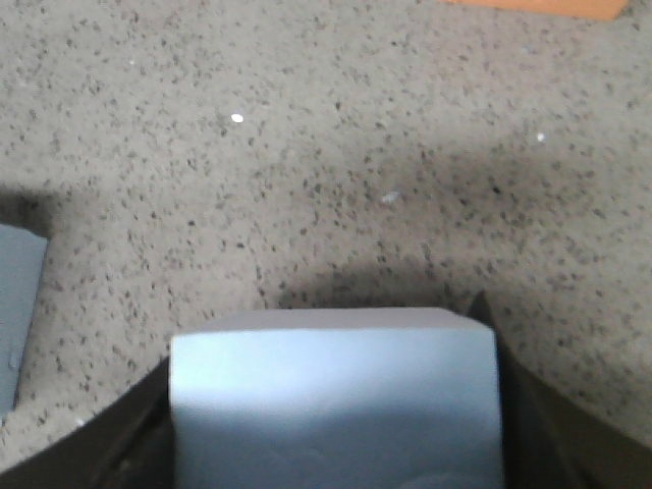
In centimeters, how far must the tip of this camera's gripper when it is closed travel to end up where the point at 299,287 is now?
5.3

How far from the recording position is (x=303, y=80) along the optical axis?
0.587ft

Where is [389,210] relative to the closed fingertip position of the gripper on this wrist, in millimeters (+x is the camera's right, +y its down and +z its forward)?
(20, -39, 52)

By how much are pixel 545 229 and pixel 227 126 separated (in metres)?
0.113

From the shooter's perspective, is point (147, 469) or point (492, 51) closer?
point (147, 469)

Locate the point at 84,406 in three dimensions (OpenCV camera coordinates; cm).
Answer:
(-7.9, 5.8, 16.8)

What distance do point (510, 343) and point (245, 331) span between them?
10.1 centimetres

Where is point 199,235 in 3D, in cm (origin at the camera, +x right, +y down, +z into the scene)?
(-4.3, 0.1, 17.3)

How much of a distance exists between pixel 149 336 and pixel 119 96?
0.088 metres

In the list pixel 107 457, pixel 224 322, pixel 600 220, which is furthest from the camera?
pixel 600 220

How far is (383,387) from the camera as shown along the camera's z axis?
3.39 inches

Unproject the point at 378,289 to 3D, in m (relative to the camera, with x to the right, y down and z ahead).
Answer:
(0.018, 0.019, 0.164)

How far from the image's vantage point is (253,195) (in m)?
0.174

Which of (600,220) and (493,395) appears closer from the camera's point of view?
(493,395)

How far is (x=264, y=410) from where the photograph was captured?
8.6 cm

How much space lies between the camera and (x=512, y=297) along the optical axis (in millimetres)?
160

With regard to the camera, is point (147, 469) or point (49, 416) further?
point (49, 416)

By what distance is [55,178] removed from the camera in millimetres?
182

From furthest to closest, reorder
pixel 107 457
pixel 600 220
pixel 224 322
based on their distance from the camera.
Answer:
pixel 600 220, pixel 224 322, pixel 107 457

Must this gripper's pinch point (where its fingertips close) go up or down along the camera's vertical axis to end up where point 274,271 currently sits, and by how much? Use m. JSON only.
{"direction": "up", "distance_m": 0.019}

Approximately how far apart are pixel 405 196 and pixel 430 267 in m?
0.025

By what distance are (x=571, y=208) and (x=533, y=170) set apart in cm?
1.7

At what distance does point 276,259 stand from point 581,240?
3.87 inches

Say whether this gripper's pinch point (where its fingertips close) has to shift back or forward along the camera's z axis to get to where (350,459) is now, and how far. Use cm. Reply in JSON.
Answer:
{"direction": "back", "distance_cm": 3.2}

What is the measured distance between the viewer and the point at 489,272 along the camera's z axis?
16.2cm

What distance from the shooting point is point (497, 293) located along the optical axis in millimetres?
160

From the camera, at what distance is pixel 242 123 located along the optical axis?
0.179 metres
